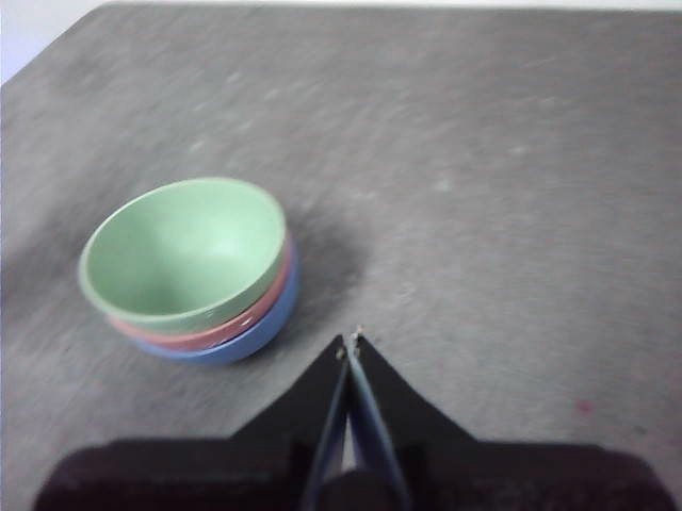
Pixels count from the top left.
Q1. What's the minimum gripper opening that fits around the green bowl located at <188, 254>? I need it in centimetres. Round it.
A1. 15 cm

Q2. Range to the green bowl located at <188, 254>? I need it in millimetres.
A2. 440 mm

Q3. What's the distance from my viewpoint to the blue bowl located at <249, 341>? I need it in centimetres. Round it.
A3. 37 cm

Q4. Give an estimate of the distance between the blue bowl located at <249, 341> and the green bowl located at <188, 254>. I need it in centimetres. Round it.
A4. 12 cm

